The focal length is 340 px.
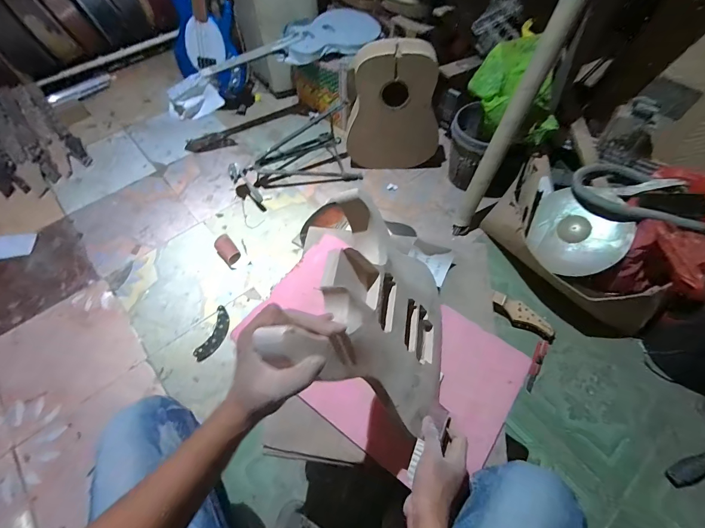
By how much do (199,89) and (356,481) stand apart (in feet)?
4.927

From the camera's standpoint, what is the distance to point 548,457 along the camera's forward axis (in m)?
0.949

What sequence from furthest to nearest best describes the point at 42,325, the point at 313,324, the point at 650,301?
the point at 42,325, the point at 650,301, the point at 313,324

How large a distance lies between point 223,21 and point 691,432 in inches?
86.16

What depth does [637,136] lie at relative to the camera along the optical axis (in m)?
1.070

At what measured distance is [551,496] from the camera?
17.56 inches

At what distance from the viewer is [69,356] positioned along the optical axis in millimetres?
1121

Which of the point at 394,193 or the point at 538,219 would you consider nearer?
the point at 538,219

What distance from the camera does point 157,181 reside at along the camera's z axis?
1447 millimetres

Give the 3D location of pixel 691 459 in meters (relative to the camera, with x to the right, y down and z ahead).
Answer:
(0.921, 0.531, 0.916)

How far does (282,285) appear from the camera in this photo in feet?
2.590

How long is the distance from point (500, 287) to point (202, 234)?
115.1 centimetres

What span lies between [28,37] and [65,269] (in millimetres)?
1252

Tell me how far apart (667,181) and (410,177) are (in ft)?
2.787

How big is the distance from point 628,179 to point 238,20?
167.2 cm

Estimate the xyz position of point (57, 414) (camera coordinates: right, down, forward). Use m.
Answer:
(-0.888, 0.454, 1.015)

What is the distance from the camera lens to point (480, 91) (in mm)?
1120

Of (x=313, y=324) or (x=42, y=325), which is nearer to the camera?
(x=313, y=324)

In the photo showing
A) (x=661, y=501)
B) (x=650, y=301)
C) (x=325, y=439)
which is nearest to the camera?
(x=325, y=439)

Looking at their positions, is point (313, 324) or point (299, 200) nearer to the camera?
point (313, 324)

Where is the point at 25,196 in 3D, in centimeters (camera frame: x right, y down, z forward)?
(-139.1, -28.6, 143.5)

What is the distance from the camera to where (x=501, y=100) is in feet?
3.620

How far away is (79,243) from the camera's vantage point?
1.314 metres
